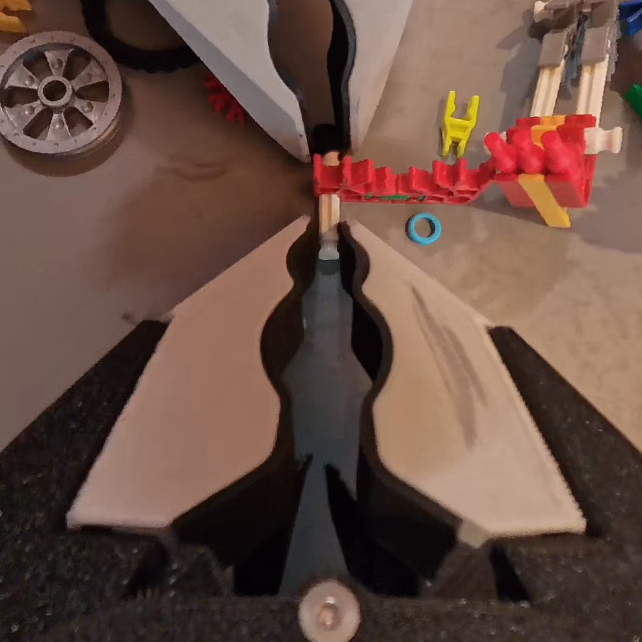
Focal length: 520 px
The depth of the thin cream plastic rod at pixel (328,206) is fourteen centimetres.
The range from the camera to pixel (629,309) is fifteen centimetres.
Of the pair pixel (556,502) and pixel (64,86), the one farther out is pixel (64,86).
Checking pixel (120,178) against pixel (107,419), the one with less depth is pixel (107,419).
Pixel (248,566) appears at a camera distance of fifteen centimetres.
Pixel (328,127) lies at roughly fifteen centimetres from the camera.
